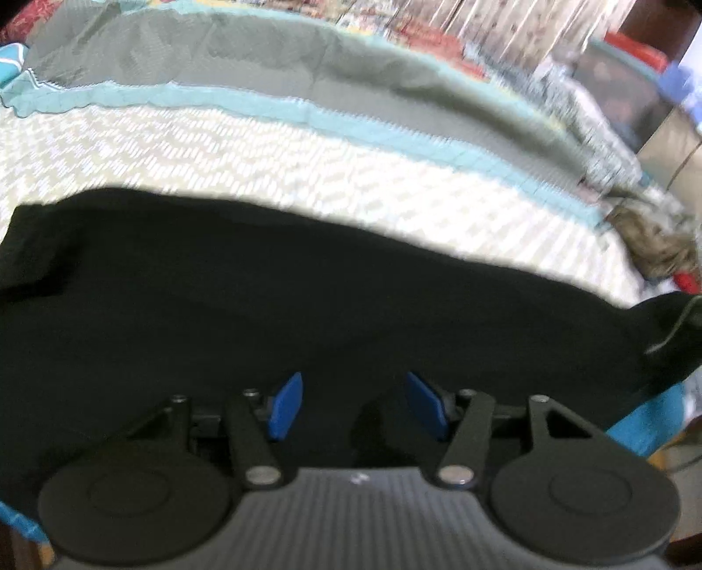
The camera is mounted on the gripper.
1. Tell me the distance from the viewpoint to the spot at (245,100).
37.7 cm
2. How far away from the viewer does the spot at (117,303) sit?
14.1 cm
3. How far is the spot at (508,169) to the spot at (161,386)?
58.7 cm
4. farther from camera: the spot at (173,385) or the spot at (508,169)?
the spot at (508,169)
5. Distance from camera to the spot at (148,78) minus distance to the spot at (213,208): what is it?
15.5 cm
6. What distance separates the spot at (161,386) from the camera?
13.1 cm
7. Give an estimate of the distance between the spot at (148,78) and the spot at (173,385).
51.8 cm
